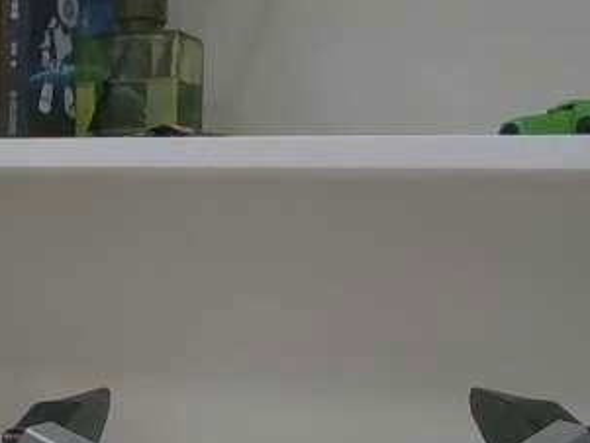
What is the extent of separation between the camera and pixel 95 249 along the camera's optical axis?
0.71m

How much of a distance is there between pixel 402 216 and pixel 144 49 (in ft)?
0.83

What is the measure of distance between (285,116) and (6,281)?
0.32 metres

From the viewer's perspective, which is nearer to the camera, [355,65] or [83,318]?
[355,65]

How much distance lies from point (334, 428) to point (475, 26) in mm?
360

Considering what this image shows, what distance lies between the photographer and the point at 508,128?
478mm

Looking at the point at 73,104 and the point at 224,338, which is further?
the point at 224,338

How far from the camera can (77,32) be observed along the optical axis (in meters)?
0.58

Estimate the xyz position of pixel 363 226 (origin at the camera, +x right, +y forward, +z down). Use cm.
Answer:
(5.7, 66.0, 0.4)

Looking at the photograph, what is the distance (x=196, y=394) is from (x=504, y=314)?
280mm

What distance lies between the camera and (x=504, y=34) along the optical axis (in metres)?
0.63

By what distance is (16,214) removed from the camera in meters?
0.73

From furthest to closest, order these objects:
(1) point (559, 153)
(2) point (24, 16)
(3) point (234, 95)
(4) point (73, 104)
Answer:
(3) point (234, 95), (4) point (73, 104), (2) point (24, 16), (1) point (559, 153)

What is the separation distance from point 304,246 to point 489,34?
232 mm

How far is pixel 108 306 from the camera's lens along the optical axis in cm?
71.3

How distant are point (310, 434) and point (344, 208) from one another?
0.656 ft

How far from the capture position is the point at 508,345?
0.64 m

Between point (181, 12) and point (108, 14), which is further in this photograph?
point (181, 12)

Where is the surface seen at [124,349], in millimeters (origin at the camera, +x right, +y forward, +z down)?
(-161, 711, 120)

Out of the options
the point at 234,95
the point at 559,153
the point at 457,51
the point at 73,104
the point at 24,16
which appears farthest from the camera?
the point at 234,95

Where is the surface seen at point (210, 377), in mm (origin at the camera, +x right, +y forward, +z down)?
(-78, 693, 141)

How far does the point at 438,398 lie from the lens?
0.65 meters

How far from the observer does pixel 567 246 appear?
62.8cm
